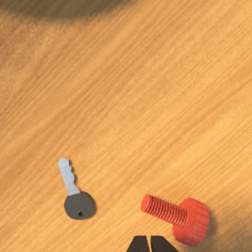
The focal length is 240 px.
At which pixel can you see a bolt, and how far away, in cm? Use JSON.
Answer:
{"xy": [183, 219], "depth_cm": 15.6}

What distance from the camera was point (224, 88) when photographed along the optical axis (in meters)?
0.16

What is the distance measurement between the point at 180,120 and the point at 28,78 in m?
0.10

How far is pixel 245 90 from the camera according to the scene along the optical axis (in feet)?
0.51

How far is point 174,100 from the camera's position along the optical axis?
15.6cm

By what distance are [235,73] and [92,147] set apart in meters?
0.10

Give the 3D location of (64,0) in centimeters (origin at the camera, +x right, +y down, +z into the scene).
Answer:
(-3.5, -7.1, 13.7)

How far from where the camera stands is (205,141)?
16.4 centimetres

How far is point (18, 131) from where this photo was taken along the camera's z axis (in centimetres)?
15.4

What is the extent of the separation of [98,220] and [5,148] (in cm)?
8.1

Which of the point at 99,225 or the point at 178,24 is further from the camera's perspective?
the point at 99,225

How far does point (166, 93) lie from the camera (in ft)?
0.51

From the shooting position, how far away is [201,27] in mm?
146

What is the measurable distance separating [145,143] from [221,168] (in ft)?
0.18

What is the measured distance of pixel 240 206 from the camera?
7.00 inches

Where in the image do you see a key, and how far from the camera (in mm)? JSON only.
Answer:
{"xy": [75, 195], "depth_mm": 164}

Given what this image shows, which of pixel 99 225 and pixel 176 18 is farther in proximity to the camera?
pixel 99 225

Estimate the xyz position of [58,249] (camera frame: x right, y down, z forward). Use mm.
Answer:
(-49, 90, 178)
